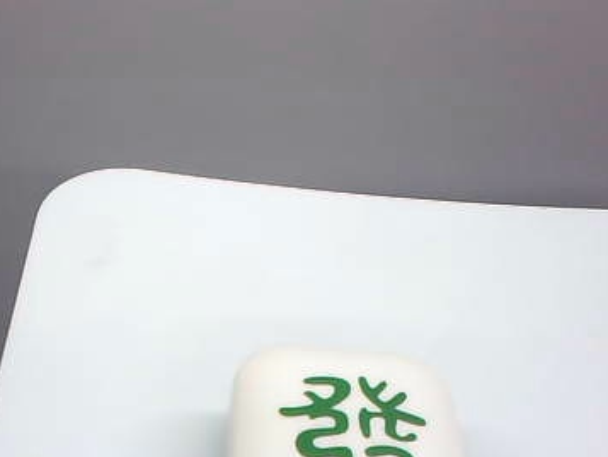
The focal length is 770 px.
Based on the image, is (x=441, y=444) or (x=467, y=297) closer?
(x=441, y=444)

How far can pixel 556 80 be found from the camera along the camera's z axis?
2.824 ft

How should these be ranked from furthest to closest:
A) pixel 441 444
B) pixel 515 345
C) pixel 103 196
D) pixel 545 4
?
pixel 545 4 → pixel 103 196 → pixel 515 345 → pixel 441 444

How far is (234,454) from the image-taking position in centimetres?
28.1

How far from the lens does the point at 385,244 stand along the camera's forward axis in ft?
1.525

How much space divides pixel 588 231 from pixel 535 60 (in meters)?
0.393

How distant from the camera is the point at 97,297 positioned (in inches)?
15.83

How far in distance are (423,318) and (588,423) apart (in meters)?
0.092

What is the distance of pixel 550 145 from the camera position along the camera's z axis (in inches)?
36.37

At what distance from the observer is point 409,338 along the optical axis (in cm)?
40.8

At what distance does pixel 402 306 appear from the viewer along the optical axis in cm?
42.6

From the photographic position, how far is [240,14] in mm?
775

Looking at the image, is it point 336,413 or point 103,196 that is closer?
point 336,413

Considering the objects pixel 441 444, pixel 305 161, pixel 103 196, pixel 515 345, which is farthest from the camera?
pixel 305 161

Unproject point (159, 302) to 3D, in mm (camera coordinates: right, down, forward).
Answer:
(-76, 39, 404)

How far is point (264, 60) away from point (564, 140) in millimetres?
366

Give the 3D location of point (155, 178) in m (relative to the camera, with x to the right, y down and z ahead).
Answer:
(-0.094, -0.032, 0.486)

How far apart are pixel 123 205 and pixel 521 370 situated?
0.242 meters

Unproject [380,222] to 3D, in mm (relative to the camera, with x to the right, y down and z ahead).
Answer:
(47, -4, 480)

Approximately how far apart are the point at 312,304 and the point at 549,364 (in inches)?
4.85

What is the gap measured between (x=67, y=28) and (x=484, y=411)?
586 mm

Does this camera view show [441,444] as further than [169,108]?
No

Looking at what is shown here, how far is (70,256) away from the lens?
0.424 meters
